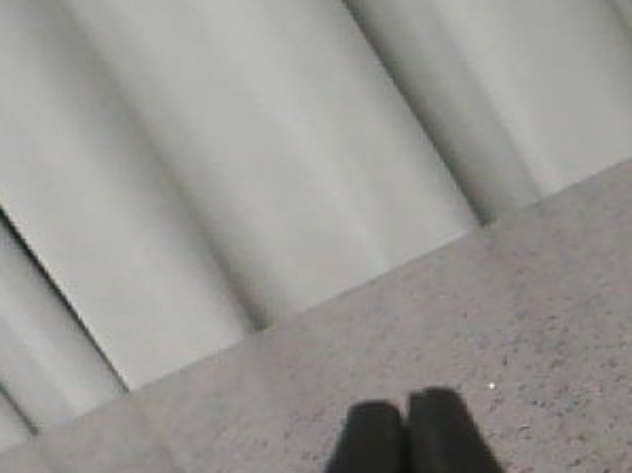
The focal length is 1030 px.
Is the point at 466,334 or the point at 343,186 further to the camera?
the point at 343,186

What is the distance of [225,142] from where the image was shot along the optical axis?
662 millimetres

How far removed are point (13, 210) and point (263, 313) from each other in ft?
0.565

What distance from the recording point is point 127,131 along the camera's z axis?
664 mm

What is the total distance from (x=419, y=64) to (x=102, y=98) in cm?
19.8

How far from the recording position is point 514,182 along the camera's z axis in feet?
2.131

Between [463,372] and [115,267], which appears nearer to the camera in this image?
[463,372]

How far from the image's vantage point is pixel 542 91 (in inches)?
24.56

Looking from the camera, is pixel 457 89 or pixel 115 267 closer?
pixel 457 89

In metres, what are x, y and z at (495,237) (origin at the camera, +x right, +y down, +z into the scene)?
(0.110, 0.001, 0.625)

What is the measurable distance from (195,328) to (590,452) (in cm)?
36.9

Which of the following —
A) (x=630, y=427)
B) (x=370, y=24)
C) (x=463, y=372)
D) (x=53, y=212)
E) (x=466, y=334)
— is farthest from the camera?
(x=53, y=212)

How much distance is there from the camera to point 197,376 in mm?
681

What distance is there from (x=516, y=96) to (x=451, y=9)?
0.220 feet

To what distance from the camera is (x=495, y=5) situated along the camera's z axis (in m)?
0.611

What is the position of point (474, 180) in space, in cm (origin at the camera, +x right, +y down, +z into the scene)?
(10.1, -3.6, 65.4)

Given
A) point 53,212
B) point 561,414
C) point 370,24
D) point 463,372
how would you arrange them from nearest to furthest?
point 561,414, point 463,372, point 370,24, point 53,212

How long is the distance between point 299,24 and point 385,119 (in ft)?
0.257

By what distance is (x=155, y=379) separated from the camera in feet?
2.352

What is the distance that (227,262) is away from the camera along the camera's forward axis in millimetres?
692

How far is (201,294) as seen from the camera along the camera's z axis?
69.0 centimetres

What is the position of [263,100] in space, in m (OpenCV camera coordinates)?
(-0.033, -0.085, 0.648)

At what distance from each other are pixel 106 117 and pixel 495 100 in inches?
9.54
